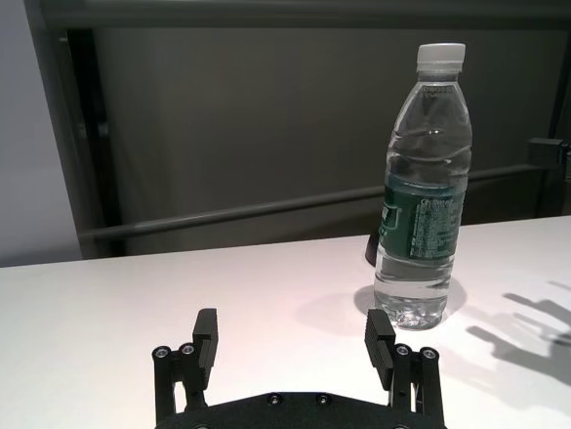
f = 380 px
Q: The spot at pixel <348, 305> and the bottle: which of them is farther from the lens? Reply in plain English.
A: The more distant is the spot at pixel <348, 305>.
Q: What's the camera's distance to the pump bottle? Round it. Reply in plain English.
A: This image doesn't seem to have a pump bottle in it.
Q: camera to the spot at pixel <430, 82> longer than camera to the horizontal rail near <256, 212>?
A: No.
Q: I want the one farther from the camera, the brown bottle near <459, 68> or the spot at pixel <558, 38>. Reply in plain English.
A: I don't see the brown bottle anywhere in the frame.
